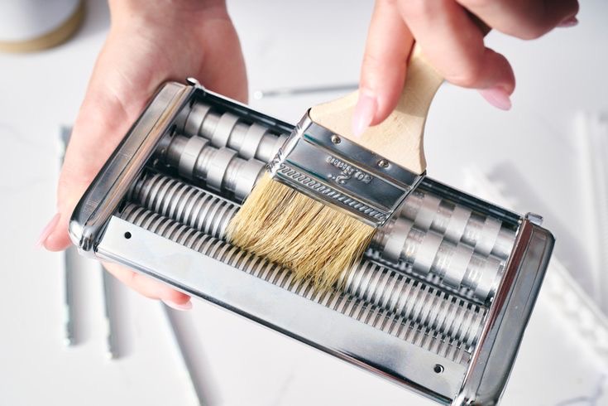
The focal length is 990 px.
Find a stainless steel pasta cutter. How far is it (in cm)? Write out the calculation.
Location: (377, 306)
Endpoints: (102, 170), (523, 329)
Span in pixels = √((523 - 102)² + (329 - 170)²) = 450 px
Real span ≈ 18.2 cm
Depth = focal length · real span / span in pixels = 990 · 18.2 / 450 = 40.0 cm
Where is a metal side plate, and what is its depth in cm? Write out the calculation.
Location: (280, 311)
Endpoints: (104, 234), (459, 385)
Span in pixels = √((459 - 104)² + (385 - 234)²) = 386 px
Real span ≈ 15.2 cm
Depth = focal length · real span / span in pixels = 990 · 15.2 / 386 = 39.0 cm
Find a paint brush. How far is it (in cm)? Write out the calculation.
Location: (337, 181)
Endpoints: (265, 256), (440, 75)
Span in pixels = √((440 - 265)² + (256 - 75)²) = 252 px
Real span ≈ 10.1 cm
Depth = focal length · real span / span in pixels = 990 · 10.1 / 252 = 39.7 cm
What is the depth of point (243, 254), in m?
0.404
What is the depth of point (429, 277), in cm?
41.3
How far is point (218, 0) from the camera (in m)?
0.574
